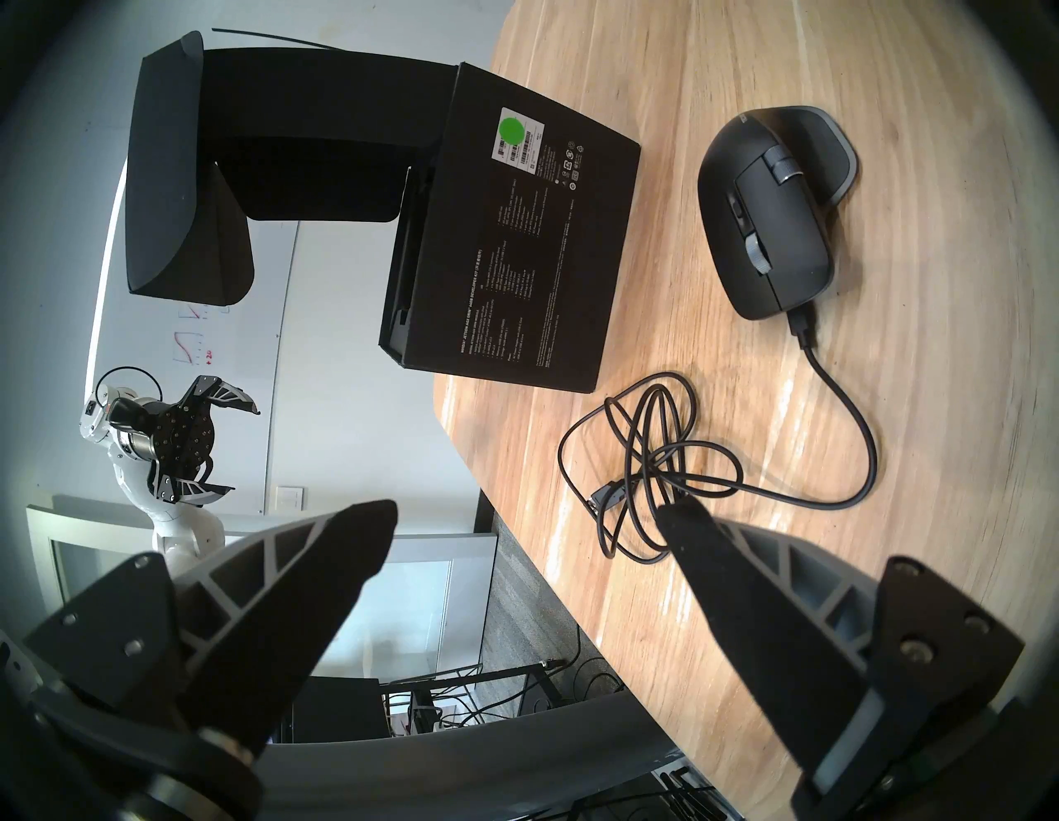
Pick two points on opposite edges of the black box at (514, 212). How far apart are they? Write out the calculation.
Actual size: about 20.7 cm
Edges: (482, 378), (538, 93)
Apparent size = sqrt((538 - 482)^2 + (378 - 93)^2) = 290 px
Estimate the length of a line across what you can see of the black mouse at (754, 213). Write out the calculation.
Actual size: about 6.4 cm
Edges: (702, 221), (836, 203)
Apparent size = sqrt((836 - 702)^2 + (221 - 203)^2) = 135 px
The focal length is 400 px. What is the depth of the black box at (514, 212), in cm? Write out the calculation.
Depth = focal length * actual size / apparent size = 400 * 20.7 / 290 = 28.6 cm
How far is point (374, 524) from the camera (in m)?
0.095
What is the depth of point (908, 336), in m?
0.137
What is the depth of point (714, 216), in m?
0.192
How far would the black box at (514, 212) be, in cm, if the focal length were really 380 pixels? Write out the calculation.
Depth = focal length * actual size / apparent size = 380 * 20.7 / 290 = 27.1 cm
